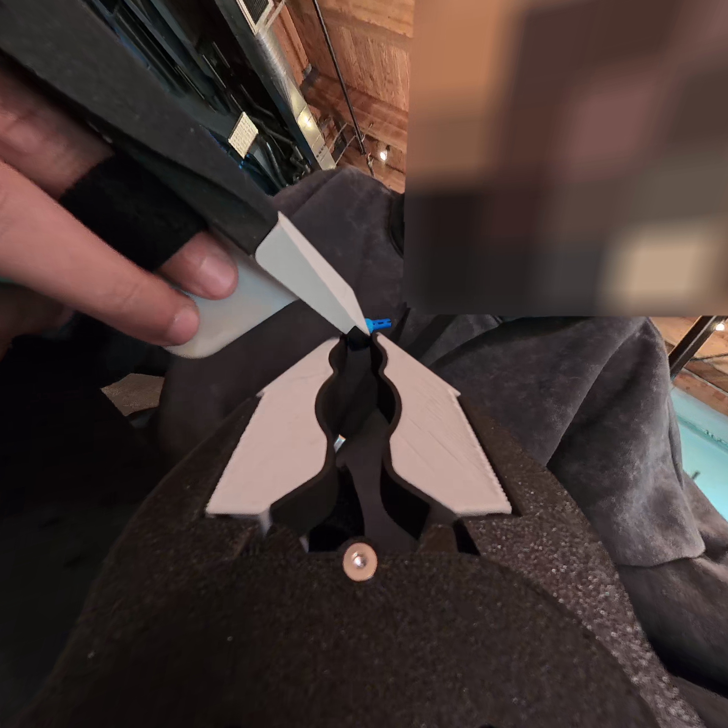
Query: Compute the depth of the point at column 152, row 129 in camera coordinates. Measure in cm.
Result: 6.4 cm.
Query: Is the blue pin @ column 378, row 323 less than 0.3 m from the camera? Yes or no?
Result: Yes.
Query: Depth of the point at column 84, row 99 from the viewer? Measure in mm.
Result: 57 mm.
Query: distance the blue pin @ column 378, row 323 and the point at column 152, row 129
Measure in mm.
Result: 109 mm.
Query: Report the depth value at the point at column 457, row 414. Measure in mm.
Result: 88 mm.
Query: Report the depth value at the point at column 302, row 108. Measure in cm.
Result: 404.8 cm.
